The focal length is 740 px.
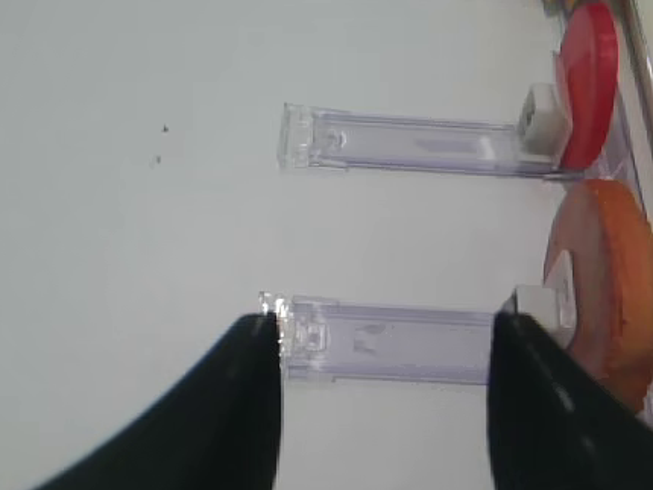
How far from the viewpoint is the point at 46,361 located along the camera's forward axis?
336 millimetres

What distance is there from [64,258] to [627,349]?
0.251 m

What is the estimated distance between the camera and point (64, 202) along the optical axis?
377mm

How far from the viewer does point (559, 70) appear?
35.7cm

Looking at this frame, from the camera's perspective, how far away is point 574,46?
13.91 inches

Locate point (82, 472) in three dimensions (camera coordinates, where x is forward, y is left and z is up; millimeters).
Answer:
(77, 23, -22)

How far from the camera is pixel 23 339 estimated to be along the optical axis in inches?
13.43

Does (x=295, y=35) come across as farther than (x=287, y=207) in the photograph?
Yes

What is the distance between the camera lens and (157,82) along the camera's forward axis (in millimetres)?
415

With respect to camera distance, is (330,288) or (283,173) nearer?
(330,288)

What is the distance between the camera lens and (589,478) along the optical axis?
7.4cm

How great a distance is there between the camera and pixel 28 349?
0.339 m

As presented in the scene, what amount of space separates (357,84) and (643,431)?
35.0 centimetres

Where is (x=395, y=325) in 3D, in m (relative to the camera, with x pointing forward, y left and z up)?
(0.342, -0.032, -0.036)

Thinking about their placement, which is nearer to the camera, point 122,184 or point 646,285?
point 646,285

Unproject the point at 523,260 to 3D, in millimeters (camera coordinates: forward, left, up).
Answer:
(360, -96, -8)

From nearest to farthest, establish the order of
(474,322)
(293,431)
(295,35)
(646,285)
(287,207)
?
(646,285) < (293,431) < (474,322) < (287,207) < (295,35)

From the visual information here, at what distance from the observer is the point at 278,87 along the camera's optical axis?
1.359ft

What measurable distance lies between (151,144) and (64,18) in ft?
0.365

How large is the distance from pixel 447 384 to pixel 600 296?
3.68 inches

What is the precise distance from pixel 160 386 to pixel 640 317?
0.197m

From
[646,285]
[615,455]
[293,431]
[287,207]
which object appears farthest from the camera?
[287,207]

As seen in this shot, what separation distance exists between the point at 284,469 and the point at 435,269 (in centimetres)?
11.3
